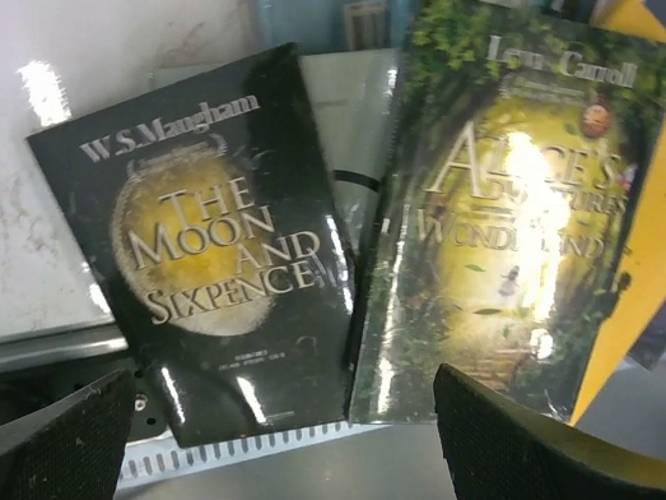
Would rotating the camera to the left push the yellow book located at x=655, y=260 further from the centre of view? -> yes
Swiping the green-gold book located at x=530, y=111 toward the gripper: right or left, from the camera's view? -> left
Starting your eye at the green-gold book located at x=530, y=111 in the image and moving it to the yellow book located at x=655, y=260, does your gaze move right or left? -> right
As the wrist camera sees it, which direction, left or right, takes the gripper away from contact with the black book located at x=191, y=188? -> right
